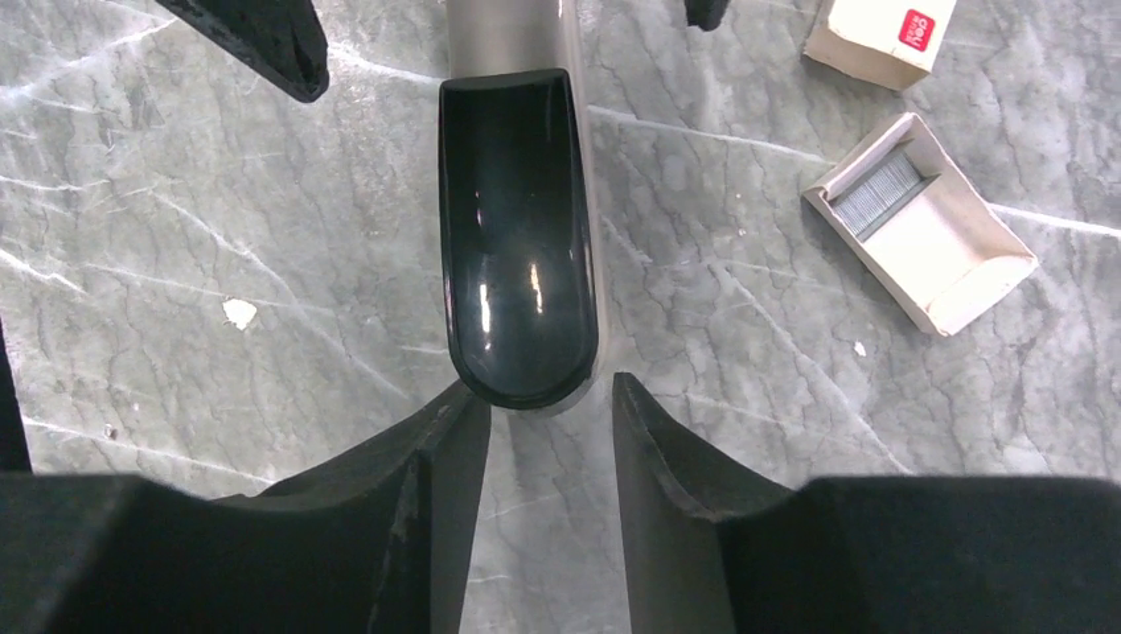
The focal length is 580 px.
Physically, the cardboard box seen at (940, 250) is about 5 centimetres in length.
The cardboard box seen at (940, 250) measures 3 centimetres across.
In this image, the depth of the cardboard box seen at (940, 250) is roughly 16 centimetres.
